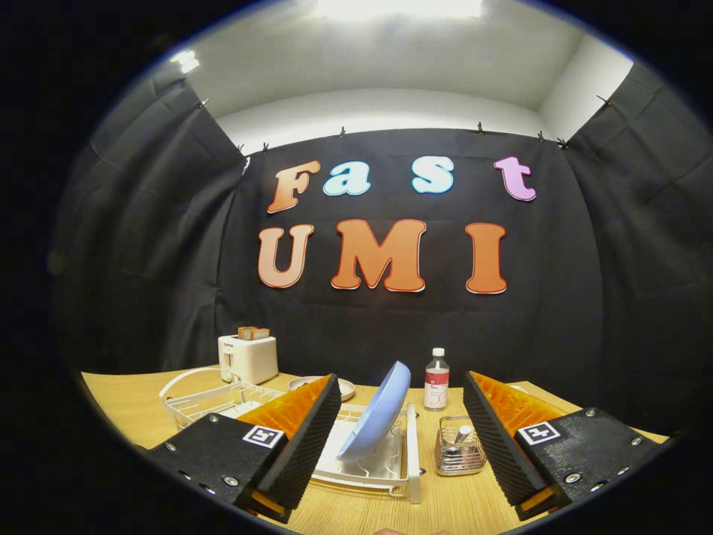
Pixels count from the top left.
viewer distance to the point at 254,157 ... 127cm
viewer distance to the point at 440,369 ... 49cm
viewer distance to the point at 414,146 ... 100cm
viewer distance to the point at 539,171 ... 81cm
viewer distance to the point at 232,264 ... 107cm
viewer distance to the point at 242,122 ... 155cm
